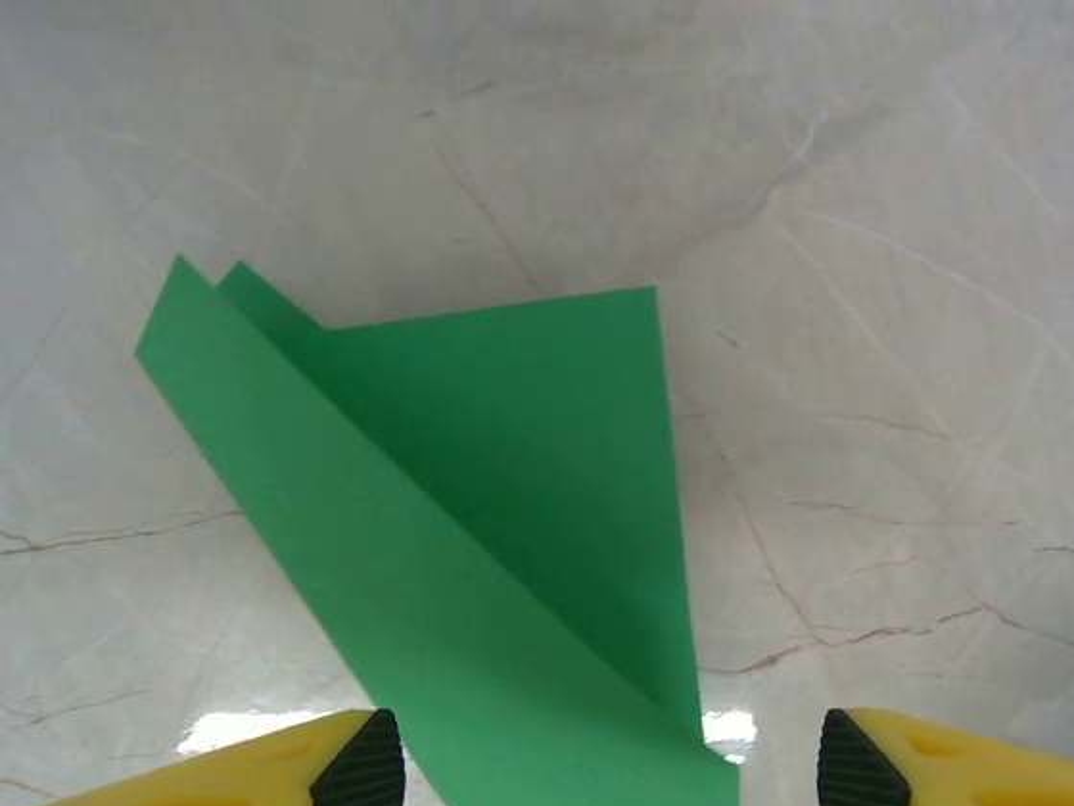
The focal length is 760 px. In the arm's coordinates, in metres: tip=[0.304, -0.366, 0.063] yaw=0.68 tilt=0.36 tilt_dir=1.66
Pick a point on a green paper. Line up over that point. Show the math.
Green paper: pixel (547, 720)
Going straight down, the gripper lands at: (562, 635)
Offset right in the image ≈ -0.003 m
Offset up in the image ≈ -0.016 m
Image right, in the arm's axes = (cos(yaw), sin(yaw)) = (cos(0.68), sin(0.68)) = (0.778, 0.629)
Image up, in the arm's axes = (-sin(yaw), cos(yaw)) = (-0.629, 0.778)
Move = offset right * image right + offset up * image up = -0.003 * (0.778, 0.629) + (-0.016) * (-0.629, 0.778) = (0.008, -0.014) m
New position = tip + move = (0.304, -0.366) + (0.008, -0.014) = (0.312, -0.380) m
Length of the move = sqrt(0.008^2 + (-0.014)^2) = 0.016 m
Lined up already (within 0.02 m)? 0.016 < 0.02, so yes
